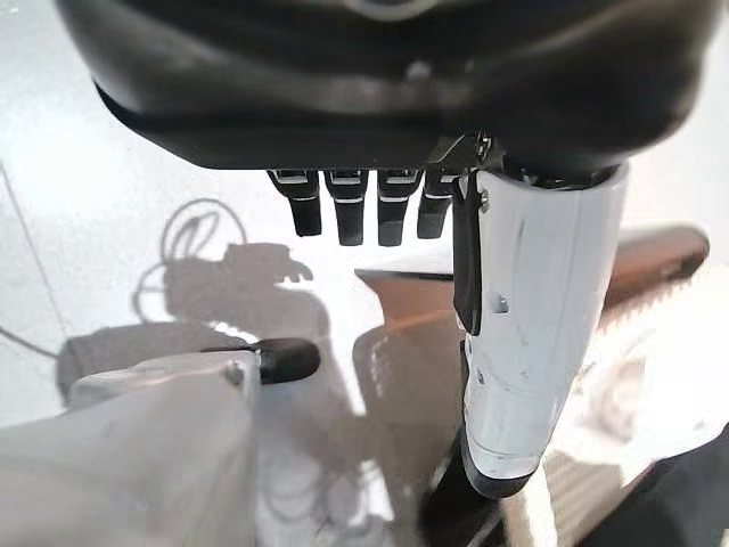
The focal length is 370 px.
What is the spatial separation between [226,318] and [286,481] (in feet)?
0.824

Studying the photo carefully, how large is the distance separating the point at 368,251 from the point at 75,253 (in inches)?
15.74

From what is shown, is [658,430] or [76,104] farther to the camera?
[76,104]

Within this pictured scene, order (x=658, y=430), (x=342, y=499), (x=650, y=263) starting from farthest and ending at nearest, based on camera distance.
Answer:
1. (x=342, y=499)
2. (x=650, y=263)
3. (x=658, y=430)

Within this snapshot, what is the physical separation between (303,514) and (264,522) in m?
0.054

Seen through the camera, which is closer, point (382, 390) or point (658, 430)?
point (658, 430)

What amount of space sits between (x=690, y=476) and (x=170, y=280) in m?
0.634

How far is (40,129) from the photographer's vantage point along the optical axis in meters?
0.481

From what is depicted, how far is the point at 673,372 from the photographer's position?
0.951ft

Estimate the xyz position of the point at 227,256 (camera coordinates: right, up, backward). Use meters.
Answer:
(-0.211, 0.016, -0.539)

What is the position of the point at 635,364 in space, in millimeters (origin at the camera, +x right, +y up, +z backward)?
(210, -77, -298)

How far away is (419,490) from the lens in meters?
0.596

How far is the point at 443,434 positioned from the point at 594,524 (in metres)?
0.305

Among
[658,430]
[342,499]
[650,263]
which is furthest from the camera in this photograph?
[342,499]

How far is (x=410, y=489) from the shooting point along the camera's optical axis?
1.943 feet

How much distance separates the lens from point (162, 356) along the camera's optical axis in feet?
1.629

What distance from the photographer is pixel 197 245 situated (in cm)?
52.6

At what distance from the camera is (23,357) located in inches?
17.64

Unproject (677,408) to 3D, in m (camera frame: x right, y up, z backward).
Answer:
(0.235, -0.108, -0.285)

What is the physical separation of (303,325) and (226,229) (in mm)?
181

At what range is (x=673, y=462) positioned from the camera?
0.378 m

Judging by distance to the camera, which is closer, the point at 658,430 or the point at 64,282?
the point at 658,430

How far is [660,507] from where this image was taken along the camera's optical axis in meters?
0.344
